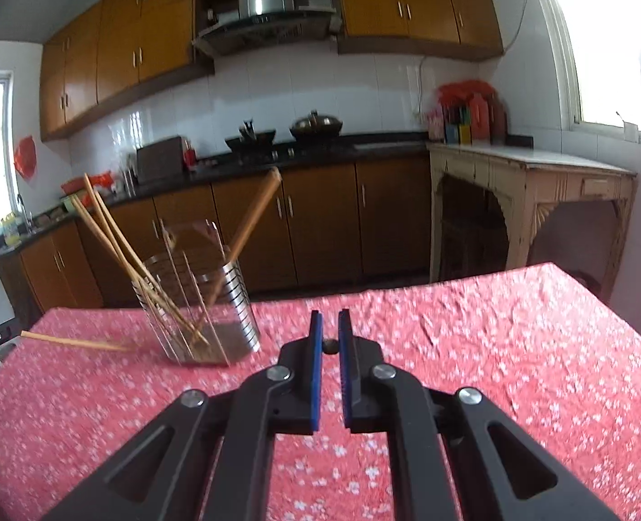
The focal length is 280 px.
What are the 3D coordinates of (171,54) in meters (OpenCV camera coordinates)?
(-0.925, -1.230, 1.156)

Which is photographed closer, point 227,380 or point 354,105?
point 227,380

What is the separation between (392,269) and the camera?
1.609 metres

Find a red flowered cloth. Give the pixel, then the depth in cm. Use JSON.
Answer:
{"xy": [513, 363], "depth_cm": 26.4}

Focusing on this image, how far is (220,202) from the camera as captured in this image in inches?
54.56

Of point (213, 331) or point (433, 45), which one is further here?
point (433, 45)

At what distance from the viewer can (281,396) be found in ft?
0.246

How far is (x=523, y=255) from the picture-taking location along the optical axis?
27.02 inches

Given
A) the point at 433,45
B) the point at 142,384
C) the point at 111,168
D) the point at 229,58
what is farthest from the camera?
the point at 111,168

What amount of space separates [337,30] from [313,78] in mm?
392

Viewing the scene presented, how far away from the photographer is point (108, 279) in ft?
5.124

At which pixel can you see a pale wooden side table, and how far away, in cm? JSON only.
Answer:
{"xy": [535, 182], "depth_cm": 58.5}

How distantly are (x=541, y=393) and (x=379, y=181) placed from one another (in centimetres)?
129.4

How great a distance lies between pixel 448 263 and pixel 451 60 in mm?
1570

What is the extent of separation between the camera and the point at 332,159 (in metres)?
1.320

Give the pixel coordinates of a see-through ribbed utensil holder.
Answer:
[204,309]

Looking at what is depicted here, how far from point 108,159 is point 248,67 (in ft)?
4.583

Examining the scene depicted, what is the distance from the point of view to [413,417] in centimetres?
5.9

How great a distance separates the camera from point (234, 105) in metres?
1.662

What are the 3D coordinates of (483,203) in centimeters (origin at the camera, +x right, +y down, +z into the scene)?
(95.8, -33.2, 141.4)
